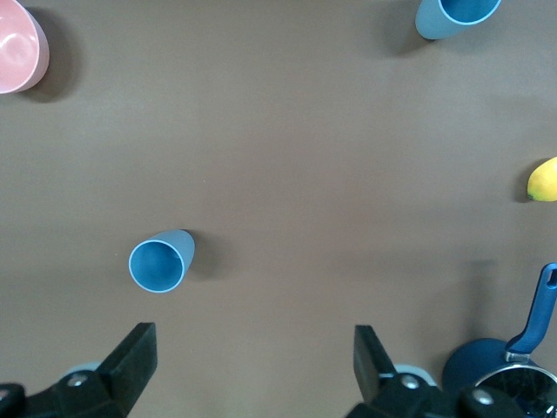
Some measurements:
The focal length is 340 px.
Could you estimate how far the slate blue cup at (158, 262) is from the camera? Don't guess: give unknown if it isn't shown. The depth is 528 mm.
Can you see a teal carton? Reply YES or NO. NO
